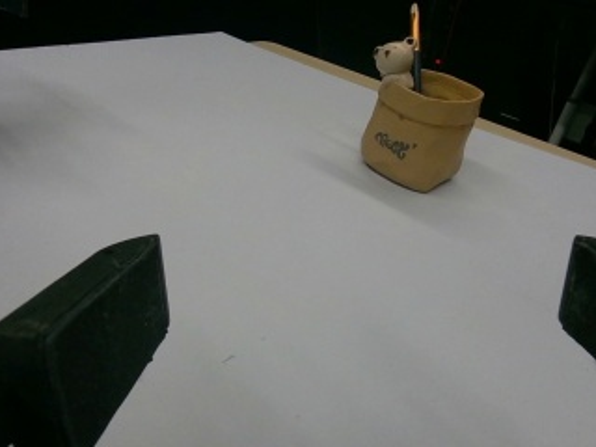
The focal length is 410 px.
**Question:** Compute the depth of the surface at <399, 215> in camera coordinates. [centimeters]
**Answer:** approx. 29.5 centimeters

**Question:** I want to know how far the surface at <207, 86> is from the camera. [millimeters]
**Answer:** approx. 479 millimeters

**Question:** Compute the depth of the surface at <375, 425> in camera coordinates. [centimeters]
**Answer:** approx. 16.9 centimeters

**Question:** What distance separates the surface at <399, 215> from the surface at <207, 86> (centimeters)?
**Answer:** approx. 29.9 centimeters

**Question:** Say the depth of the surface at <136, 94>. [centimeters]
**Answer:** approx. 44.3 centimeters

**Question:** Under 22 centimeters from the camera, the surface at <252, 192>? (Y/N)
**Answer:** N

